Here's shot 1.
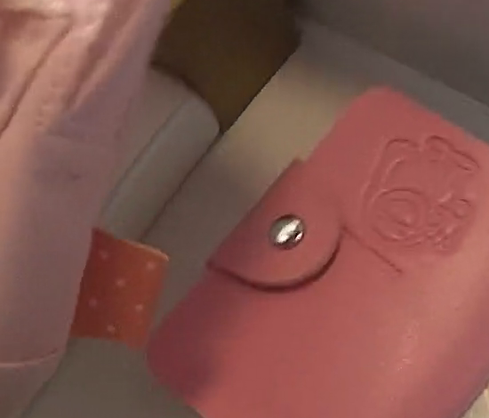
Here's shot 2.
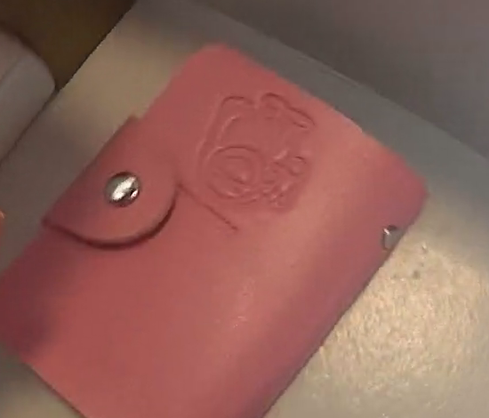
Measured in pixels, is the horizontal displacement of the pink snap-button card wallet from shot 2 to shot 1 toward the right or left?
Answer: right
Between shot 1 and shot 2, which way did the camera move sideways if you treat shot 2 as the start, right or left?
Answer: left
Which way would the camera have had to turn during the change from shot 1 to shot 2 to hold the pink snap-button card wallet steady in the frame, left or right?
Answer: left
